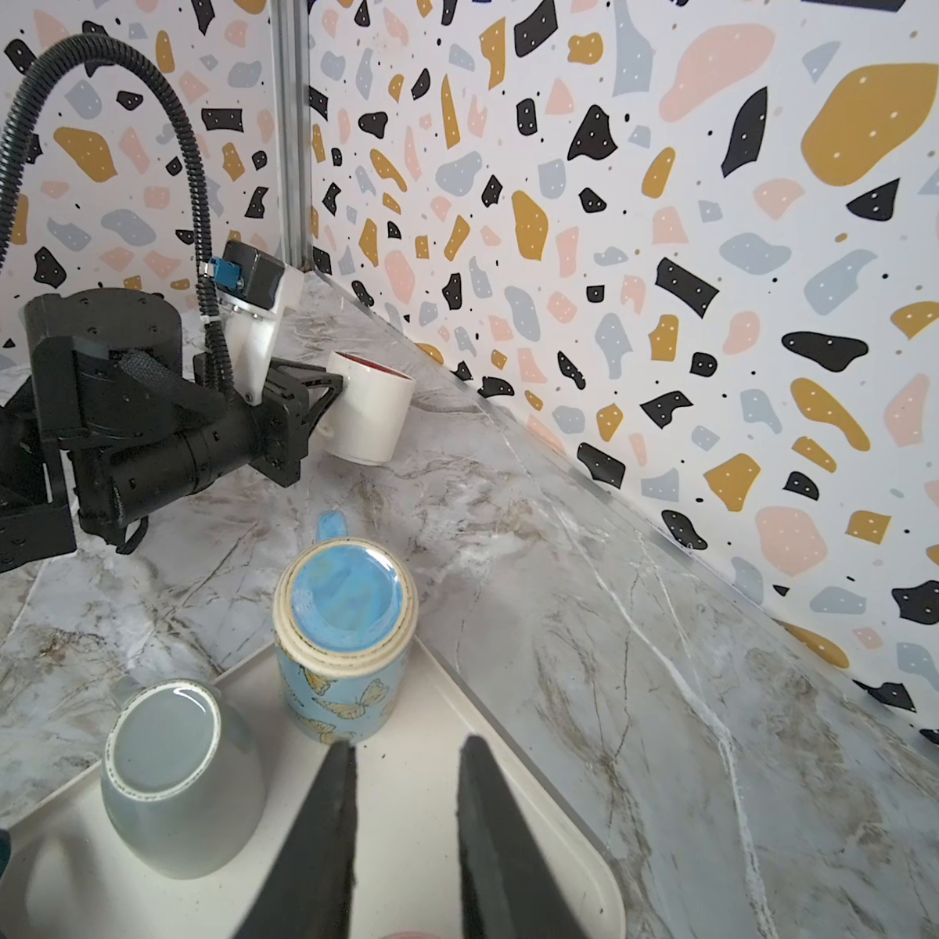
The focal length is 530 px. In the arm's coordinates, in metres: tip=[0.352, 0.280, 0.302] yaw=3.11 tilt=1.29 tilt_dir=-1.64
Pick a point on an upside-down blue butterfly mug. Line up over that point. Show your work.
Upside-down blue butterfly mug: at (343, 643)
Going straight down, the gripper lands: below the image
Offset right in the image ≈ -0.019 m
Offset up in the image ≈ 0.111 m
Image right, in the arm's axes = (cos(yaw), sin(yaw)) = (cos(3.11), sin(3.11)) = (-1.000, 0.032)
Image up, in the arm's axes = (-sin(yaw), cos(yaw)) = (-0.032, -1.000)
Move = offset right × image right + offset up × image up = -0.019 × (-1.000, 0.032) + 0.111 × (-0.032, -1.000) = (0.015, -0.112) m
New position = tip + move = (0.352, 0.280) + (0.015, -0.112) = (0.367, 0.168) m
Distance to move = √(0.015² + (-0.112)²) = 0.113 m
Already lined up (within 0.02 m)? 0.113 ≥ 0.02, so no
